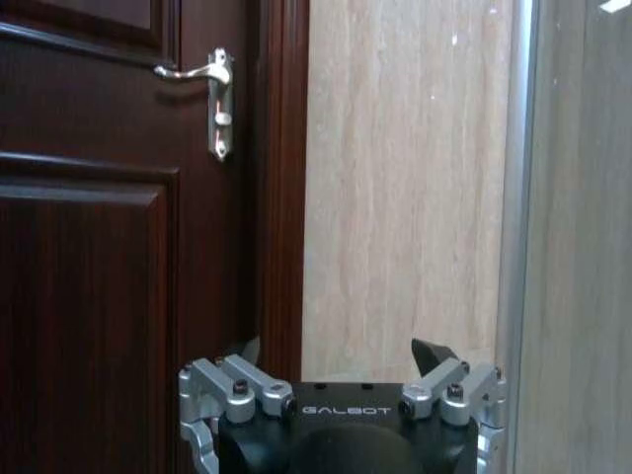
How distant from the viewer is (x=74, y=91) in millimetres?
518

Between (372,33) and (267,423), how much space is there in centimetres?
57.8

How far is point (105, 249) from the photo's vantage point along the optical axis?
541 mm

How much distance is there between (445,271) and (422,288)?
6.5cm

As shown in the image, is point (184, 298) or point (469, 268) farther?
point (469, 268)

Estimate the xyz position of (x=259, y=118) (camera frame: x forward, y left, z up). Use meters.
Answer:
(0.543, 0.101, 0.155)

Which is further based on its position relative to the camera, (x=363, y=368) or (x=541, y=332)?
(x=541, y=332)

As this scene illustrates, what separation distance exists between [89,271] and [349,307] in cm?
44.2

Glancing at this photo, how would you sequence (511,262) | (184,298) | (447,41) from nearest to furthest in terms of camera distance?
(184,298) < (447,41) < (511,262)

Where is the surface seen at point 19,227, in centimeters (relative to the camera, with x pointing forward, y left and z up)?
(50.3, 46.7, 1.6)

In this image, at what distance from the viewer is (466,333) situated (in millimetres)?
700

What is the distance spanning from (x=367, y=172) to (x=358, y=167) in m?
0.019

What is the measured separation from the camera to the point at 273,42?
0.514 meters

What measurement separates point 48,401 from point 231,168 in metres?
0.409

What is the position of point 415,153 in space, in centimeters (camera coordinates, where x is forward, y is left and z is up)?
(62.7, -18.7, 12.8)

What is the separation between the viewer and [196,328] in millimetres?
582

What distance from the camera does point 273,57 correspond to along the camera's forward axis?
1.686ft

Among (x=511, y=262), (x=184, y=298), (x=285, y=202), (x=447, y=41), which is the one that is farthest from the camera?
(x=511, y=262)

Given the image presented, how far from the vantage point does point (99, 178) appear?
0.532 metres

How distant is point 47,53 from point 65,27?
4.5 cm

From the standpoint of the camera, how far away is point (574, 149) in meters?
0.634

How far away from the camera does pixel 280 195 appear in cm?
51.8

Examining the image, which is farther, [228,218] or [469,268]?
[469,268]
